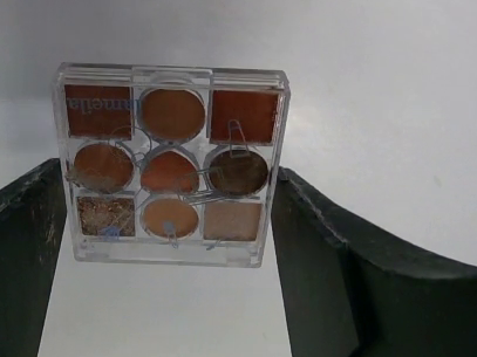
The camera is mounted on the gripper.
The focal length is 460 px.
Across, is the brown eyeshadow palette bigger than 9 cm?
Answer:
No
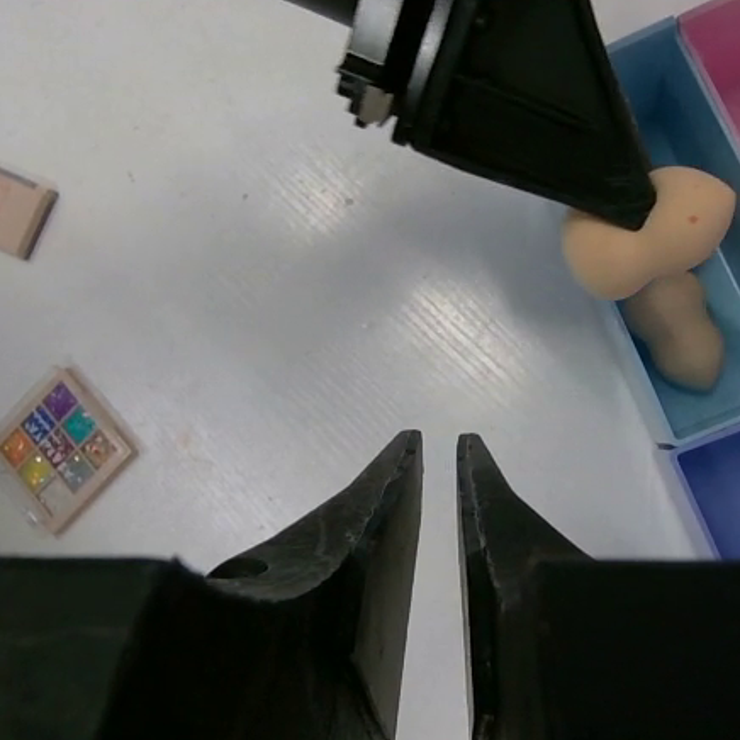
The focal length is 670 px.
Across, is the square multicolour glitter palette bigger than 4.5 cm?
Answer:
Yes
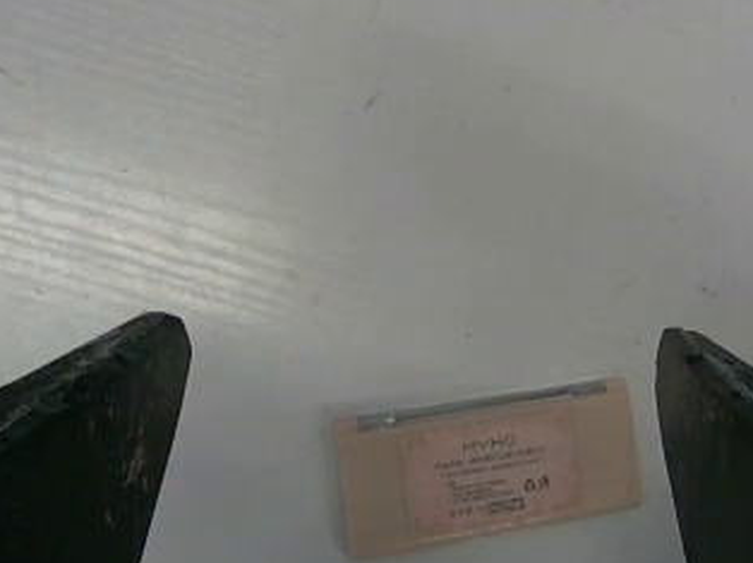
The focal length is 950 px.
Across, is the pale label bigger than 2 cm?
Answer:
Yes
